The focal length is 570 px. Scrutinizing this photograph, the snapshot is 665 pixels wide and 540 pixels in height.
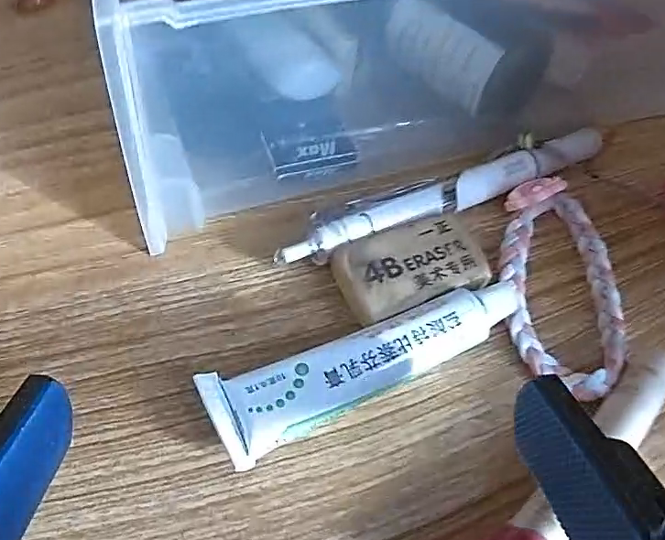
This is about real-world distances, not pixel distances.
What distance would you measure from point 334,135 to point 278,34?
43mm

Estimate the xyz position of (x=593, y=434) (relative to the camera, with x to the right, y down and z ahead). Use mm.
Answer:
(45, 29, 87)

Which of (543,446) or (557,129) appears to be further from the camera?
(557,129)

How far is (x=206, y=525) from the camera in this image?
0.118m

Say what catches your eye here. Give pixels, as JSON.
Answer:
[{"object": "clear plastic bin", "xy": [386, 62]}]

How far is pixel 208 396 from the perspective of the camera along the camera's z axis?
4.93 inches

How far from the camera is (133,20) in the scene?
9.4 cm

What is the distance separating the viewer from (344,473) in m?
0.129

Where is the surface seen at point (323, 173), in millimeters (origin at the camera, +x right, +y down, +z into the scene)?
(-2, -29, 166)

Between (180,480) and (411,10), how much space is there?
0.123m

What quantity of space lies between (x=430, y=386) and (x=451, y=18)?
94mm

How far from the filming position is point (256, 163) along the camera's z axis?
5.84 inches

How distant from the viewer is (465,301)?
142mm

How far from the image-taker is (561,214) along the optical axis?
0.180 metres

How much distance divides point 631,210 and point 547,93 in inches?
2.18

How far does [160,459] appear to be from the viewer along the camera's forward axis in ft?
0.410

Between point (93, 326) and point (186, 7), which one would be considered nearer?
point (186, 7)

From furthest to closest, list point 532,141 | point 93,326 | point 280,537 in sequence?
point 532,141 > point 93,326 > point 280,537
